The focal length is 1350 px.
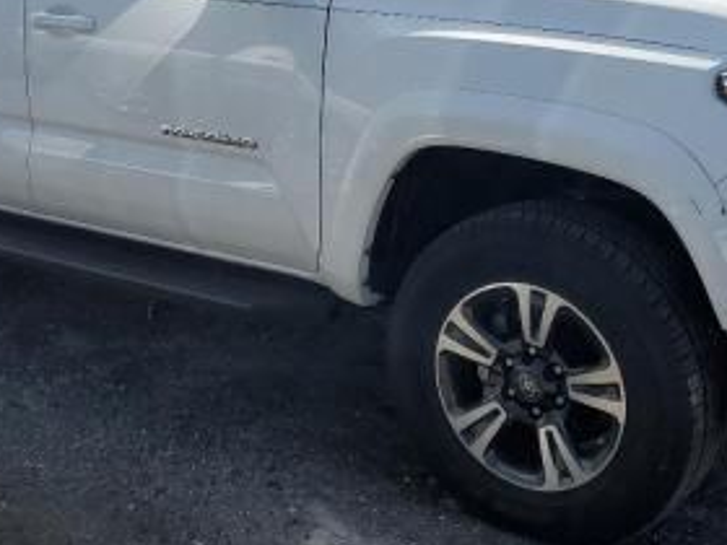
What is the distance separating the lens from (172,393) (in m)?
4.50

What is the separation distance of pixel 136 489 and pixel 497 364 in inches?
44.3

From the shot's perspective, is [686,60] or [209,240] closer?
[686,60]

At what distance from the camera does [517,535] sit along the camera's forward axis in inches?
139

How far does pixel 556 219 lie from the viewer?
10.7 ft

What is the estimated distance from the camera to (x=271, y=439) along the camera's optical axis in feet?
13.6

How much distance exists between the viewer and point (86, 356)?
4809 mm

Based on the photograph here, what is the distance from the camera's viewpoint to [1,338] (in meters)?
5.00

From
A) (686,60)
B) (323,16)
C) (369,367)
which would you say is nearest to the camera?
(686,60)

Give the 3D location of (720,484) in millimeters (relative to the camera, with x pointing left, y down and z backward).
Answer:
(-1005, 591, -3864)

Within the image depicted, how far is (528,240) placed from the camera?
10.8ft

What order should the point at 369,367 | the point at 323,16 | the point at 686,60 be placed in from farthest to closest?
the point at 369,367, the point at 323,16, the point at 686,60

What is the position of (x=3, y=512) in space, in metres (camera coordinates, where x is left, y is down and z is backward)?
(0.97, 0.64, -3.74)

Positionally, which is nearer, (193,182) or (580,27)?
(580,27)

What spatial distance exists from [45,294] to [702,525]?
2.87 m

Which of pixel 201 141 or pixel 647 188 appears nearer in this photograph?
pixel 647 188

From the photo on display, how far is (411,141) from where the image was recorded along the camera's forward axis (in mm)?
3370

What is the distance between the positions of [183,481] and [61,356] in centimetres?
111

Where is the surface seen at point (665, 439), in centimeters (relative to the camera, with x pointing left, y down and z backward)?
(-70, 39, -318)

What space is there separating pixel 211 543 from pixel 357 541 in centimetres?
37

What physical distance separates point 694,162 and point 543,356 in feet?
2.17

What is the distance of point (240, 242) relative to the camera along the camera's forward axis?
3.89 metres

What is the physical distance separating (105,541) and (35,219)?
1331 mm
